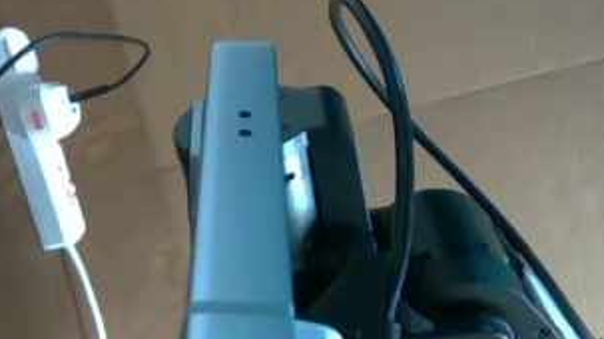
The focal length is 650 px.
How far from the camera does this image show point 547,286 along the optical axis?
1.073ft

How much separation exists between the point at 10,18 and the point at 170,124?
38.9 centimetres

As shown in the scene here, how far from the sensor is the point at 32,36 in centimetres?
67.2

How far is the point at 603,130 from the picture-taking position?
94.2cm

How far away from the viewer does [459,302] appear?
26.7 centimetres

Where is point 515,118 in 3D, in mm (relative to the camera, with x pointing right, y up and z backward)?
(294, 70, -948)

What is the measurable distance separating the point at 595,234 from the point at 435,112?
28.4 centimetres

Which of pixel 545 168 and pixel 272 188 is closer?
pixel 272 188

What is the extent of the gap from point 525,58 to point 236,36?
40.4cm

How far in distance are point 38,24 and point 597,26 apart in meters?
0.715

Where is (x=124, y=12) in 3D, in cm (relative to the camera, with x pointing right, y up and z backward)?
(-27.1, 23.8, -97.0)

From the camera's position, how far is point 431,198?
1.041 ft

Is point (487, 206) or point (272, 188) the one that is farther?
point (487, 206)

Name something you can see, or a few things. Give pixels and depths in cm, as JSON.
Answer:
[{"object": "cardboard wall", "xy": [479, 28], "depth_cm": 92.8}]

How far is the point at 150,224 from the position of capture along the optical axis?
3.022 ft

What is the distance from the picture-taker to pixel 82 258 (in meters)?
0.662

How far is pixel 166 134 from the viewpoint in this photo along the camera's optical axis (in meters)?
1.003

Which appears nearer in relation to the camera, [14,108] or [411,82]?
[14,108]
